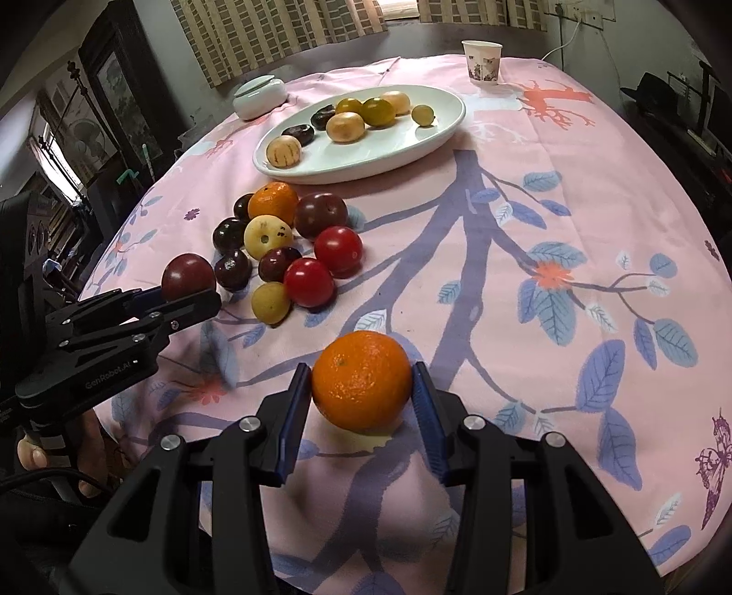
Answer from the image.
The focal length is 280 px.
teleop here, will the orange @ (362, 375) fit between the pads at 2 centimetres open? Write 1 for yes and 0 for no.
0

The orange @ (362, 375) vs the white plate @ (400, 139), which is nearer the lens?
the orange

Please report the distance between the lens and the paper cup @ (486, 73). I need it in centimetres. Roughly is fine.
34 centimetres

